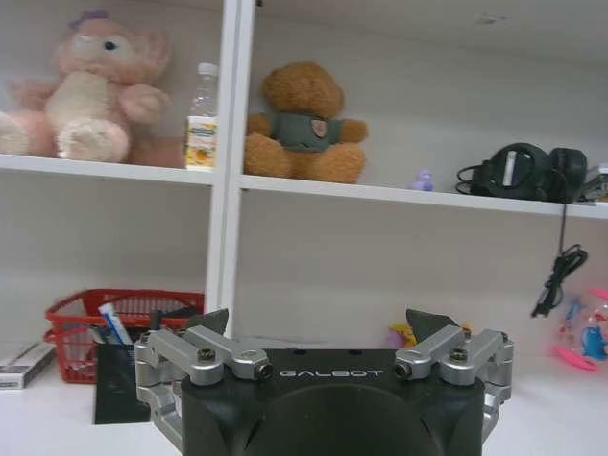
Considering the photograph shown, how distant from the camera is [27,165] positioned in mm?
481

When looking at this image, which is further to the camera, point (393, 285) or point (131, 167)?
point (393, 285)

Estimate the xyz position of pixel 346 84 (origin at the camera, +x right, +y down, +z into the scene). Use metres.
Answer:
(0.086, -0.292, 0.764)

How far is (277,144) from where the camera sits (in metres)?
0.565

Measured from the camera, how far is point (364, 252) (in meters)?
0.801

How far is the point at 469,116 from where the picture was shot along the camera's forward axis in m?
0.808

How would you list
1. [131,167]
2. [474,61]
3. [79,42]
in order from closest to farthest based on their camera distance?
1. [131,167]
2. [79,42]
3. [474,61]

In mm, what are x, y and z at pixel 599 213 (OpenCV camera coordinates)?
(472, -23, 600)

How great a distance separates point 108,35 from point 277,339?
2.079 feet

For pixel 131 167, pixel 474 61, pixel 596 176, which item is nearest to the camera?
pixel 131 167

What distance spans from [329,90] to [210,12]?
284 mm

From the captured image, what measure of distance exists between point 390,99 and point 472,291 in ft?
1.504

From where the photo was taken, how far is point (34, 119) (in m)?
0.542

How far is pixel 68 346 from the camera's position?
1.863 feet

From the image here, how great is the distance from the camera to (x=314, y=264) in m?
0.788

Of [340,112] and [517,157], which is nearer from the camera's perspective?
[517,157]

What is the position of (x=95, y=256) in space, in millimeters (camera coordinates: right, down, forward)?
(-406, 56, 723)

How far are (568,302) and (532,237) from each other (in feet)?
0.601

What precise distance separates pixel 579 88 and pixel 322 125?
2.021 feet

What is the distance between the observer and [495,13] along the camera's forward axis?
2.154 feet

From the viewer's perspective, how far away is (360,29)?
29.32 inches

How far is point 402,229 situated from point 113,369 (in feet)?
1.938

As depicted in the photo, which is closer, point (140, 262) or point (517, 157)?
point (517, 157)
